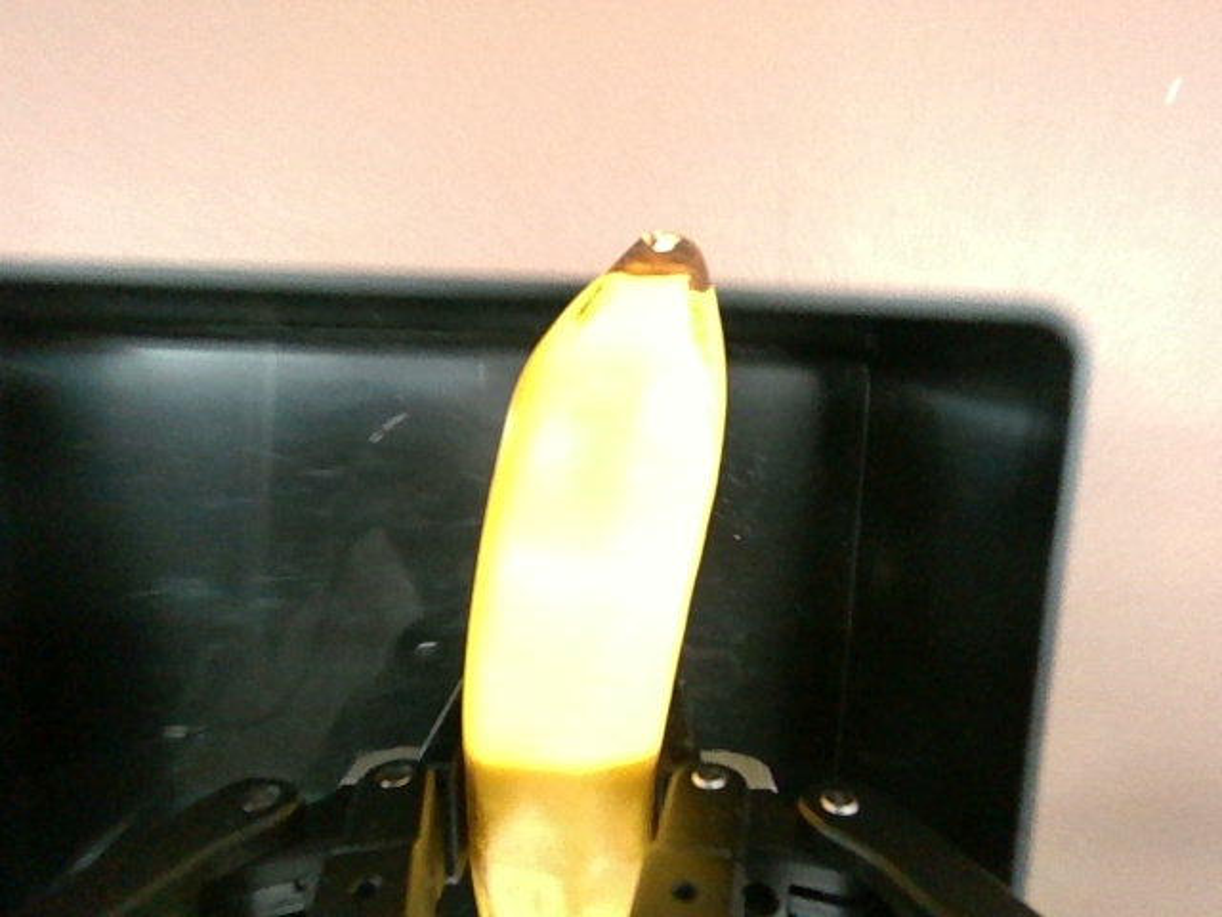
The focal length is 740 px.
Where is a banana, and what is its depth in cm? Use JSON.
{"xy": [592, 574], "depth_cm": 10.9}
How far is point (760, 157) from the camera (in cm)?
24.1
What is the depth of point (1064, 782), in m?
0.275
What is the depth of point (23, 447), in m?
0.246
